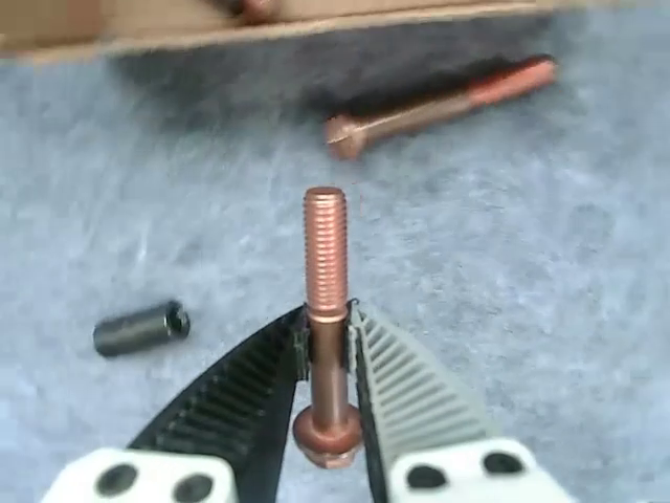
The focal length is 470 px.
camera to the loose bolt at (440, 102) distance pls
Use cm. approximately 16.2 cm
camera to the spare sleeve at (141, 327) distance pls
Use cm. approximately 19.0 cm
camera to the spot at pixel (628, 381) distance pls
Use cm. approximately 20.9 cm
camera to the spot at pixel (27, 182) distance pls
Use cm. approximately 18.0 cm
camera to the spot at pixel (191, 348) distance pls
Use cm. approximately 20.8 cm
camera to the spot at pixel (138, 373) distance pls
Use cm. approximately 21.5 cm
